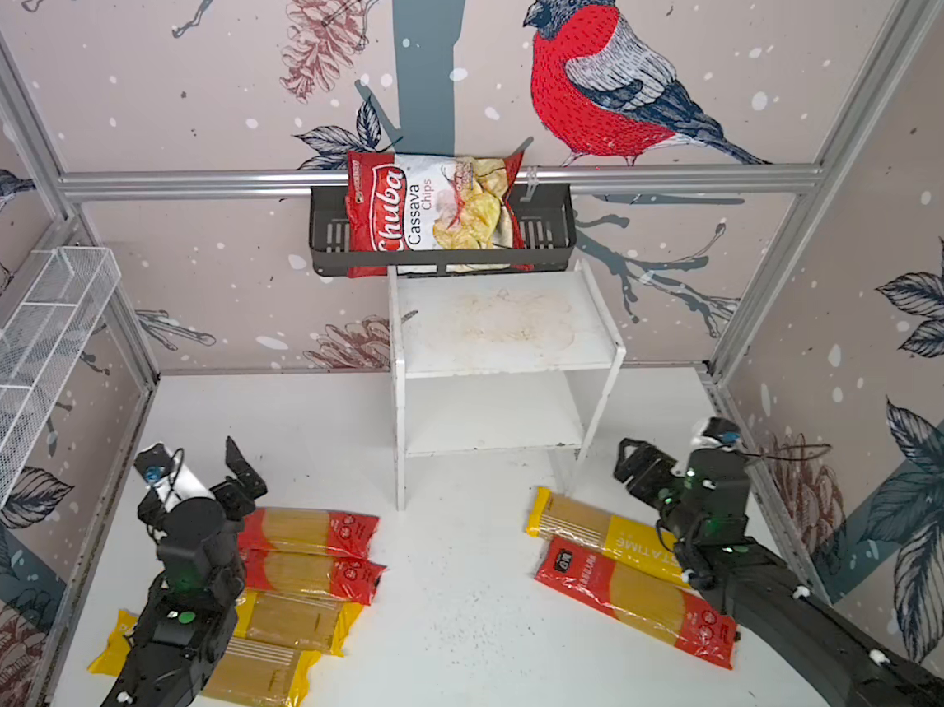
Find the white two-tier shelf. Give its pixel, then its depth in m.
(518, 365), 0.782 m
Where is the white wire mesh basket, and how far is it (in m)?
(25, 364), 0.817 m
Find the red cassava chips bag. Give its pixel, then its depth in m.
(395, 201), 0.881 m
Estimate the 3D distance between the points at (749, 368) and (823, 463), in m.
0.288
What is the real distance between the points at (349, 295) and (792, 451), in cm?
84.6
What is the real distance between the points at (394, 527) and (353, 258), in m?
0.441
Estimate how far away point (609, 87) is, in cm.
88.1
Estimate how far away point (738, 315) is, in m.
1.181
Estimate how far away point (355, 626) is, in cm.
89.0
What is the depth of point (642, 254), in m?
1.092
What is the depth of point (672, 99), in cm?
88.6
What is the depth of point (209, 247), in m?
1.065
